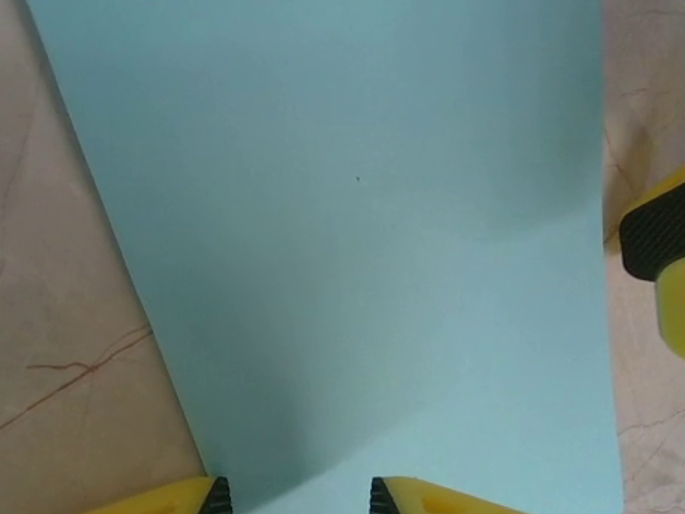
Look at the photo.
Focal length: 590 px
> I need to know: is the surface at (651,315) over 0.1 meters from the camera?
Yes.
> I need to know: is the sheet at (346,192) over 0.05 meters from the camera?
Yes.
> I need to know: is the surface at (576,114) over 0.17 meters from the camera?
No.
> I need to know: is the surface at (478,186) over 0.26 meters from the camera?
No.
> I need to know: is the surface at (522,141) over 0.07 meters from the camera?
Yes.
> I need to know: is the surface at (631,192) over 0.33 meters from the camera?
No.
